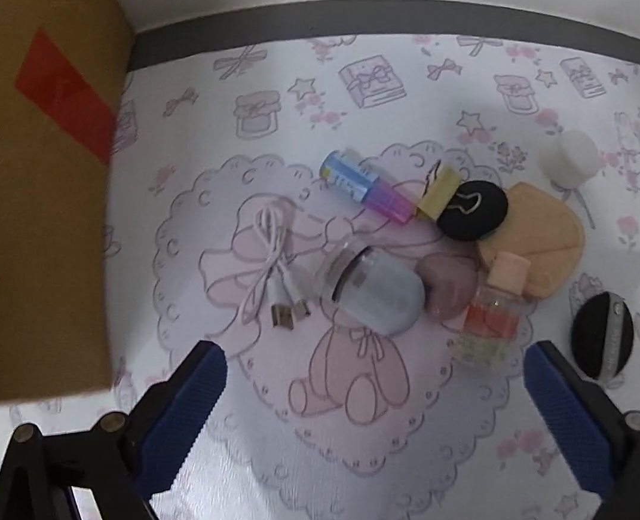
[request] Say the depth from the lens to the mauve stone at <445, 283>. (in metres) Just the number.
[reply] 0.185
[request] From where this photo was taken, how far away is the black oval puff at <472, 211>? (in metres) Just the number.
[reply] 0.179
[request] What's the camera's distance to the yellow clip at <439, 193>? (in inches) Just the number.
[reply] 7.6
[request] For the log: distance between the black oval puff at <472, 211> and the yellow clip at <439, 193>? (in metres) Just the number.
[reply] 0.022
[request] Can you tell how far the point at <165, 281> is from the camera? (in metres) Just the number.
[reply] 0.210
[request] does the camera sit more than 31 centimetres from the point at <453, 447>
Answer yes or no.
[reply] No.
